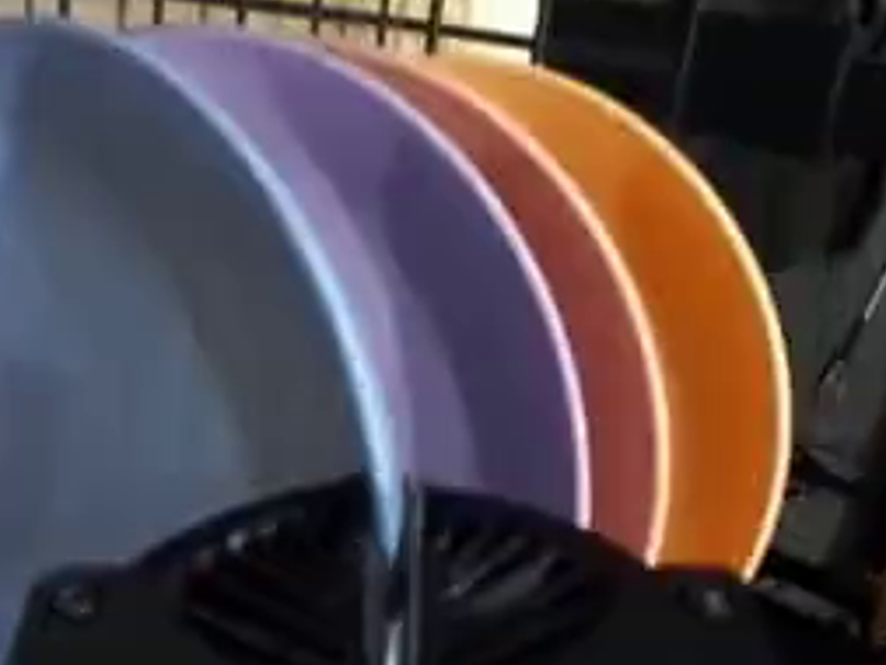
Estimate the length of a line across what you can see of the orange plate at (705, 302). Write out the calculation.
True size ≈ 12.3 cm
Opposite edges: (544, 71), (769, 538)
Size in pixels = √((769 − 544)² + (538 − 71)²) = 518 px
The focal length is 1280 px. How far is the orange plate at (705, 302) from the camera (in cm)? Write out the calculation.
Distance from the camera = focal length × true size ÷ size in pixels = 1280 × 12.3 ÷ 518 = 30.4 cm
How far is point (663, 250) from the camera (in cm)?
30.1
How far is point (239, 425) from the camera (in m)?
0.22
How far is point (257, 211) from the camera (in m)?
0.21
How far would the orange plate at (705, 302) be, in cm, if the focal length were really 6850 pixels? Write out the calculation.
Distance from the camera = focal length × true size ÷ size in pixels = 6850 × 12.3 ÷ 518 = 162.7 cm
